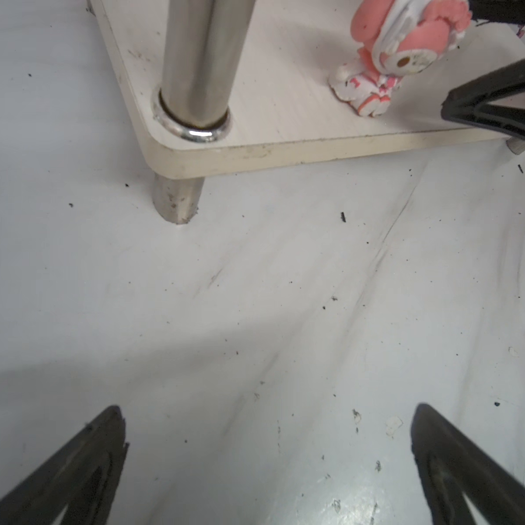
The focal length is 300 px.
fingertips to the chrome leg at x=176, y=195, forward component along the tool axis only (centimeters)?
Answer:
8.3 cm.
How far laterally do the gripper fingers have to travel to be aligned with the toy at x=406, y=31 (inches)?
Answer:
2.3 in right.
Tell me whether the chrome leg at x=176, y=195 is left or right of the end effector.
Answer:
Left.
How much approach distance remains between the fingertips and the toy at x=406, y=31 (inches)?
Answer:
3.3 in.
